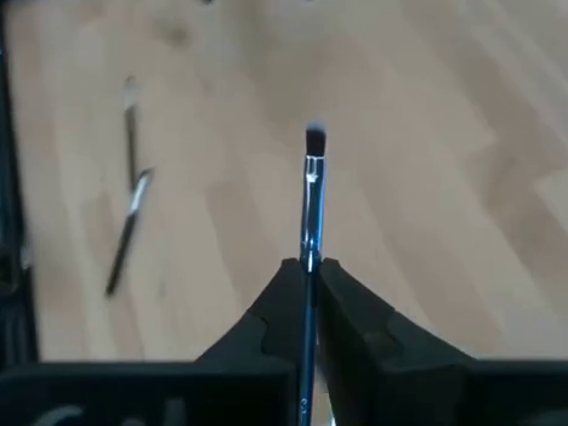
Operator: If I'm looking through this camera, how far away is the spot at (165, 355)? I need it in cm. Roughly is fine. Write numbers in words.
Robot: Thirty-four centimetres.
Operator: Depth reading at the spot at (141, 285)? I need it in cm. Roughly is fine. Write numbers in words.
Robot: Thirty-seven centimetres.
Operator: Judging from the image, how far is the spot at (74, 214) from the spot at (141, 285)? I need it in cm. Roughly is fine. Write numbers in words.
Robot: Twelve centimetres.
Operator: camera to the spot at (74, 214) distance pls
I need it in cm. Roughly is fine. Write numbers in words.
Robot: Forty-one centimetres.
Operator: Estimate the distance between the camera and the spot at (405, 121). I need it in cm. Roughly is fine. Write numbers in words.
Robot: Forty centimetres.
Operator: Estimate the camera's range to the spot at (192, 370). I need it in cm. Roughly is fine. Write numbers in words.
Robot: Three centimetres.
